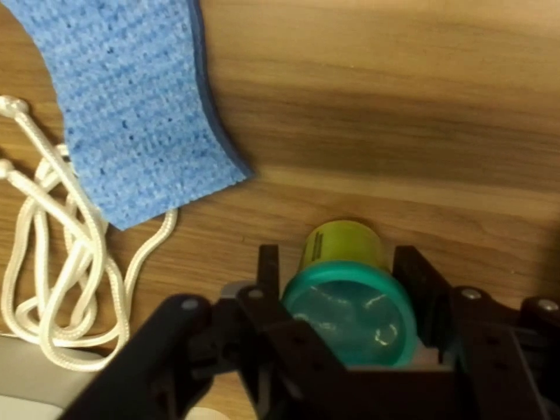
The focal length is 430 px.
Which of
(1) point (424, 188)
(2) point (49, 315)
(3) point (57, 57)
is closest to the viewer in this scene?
(3) point (57, 57)

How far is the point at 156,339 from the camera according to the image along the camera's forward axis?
101 mm

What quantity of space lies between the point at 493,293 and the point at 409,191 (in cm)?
6.8

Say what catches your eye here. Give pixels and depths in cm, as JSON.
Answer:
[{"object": "round teal lid", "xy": [350, 305], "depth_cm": 15.6}]

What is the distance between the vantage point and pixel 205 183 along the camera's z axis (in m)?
0.18

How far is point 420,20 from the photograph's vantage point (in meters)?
0.17

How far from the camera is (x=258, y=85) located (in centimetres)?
18.6

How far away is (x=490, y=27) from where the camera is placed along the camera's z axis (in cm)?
16.7

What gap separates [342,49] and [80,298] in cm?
17.9

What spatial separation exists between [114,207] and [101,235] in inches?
1.30

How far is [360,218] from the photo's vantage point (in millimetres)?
204

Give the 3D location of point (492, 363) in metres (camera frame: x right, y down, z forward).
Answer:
(0.044, 0.032, 0.090)

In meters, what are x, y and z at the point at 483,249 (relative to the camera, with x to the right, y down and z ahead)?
(0.094, 0.018, 0.203)

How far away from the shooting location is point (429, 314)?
137mm

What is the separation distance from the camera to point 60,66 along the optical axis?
166mm

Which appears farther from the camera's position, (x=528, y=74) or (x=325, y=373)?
(x=528, y=74)

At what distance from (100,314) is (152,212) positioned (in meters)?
0.10

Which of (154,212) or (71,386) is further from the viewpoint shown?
(71,386)
